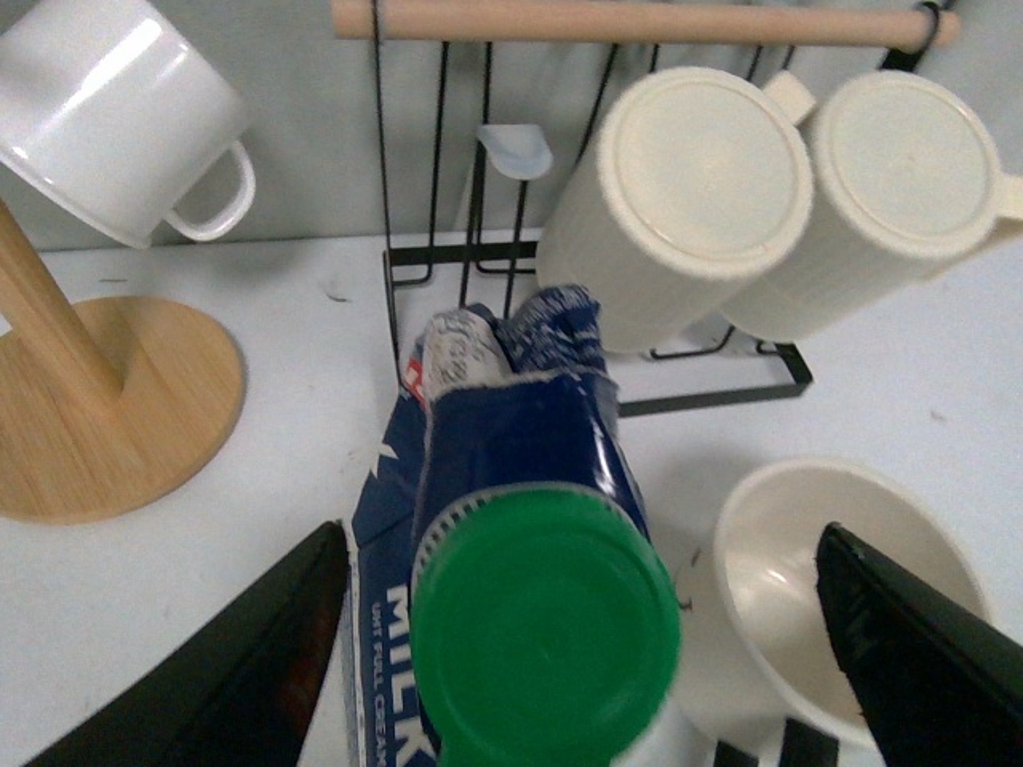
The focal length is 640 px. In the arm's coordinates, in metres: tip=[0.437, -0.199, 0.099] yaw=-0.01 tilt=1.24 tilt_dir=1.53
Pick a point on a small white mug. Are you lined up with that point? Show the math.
Small white mug: pixel (120, 120)
Spot straight below the gripper: (567, 527)
Gap right in the picture ≈ -0.129 m
Gap up in the picture ≈ 0.140 m
Picture right, in the arm's axes = (cos(yaw), sin(yaw)) = (cos(-0.01), sin(-0.01)) = (1.000, -0.010)
Picture up, in the arm's axes = (-sin(yaw), cos(yaw)) = (0.010, 1.000)
Move = gap right * picture right + gap up * picture up = -0.129 * (1.000, -0.010) + 0.140 * (0.010, 1.000) = (-0.128, 0.141) m
Target = tip + move = (0.437, -0.199) + (-0.128, 0.141) = (0.309, -0.058) m
Length of the move = sqrt((-0.128)^2 + 0.141^2) = 0.190 m
Lined up (within 0.02 m)? 0.190 >= 0.02, so no
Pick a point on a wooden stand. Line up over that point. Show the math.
Wooden stand: pixel (96, 401)
Spot straight below the gripper: (567, 527)
Gap right in the picture ≈ -0.174 m
Gap up in the picture ≈ 0.127 m
Picture right, in the arm's axes = (cos(yaw), sin(yaw)) = (cos(-0.01), sin(-0.01)) = (1.000, -0.010)
Picture up, in the arm's axes = (-sin(yaw), cos(yaw)) = (0.010, 1.000)
Move = gap right * picture right + gap up * picture up = -0.174 * (1.000, -0.010) + 0.127 * (0.010, 1.000) = (-0.173, 0.129) m
Target = tip + move = (0.437, -0.199) + (-0.173, 0.129) = (0.264, -0.070) m
Length of the move = sqrt((-0.173)^2 + 0.129^2) = 0.216 m
Lined up to begin with (within 0.02 m)? 0.216 >= 0.02, so no
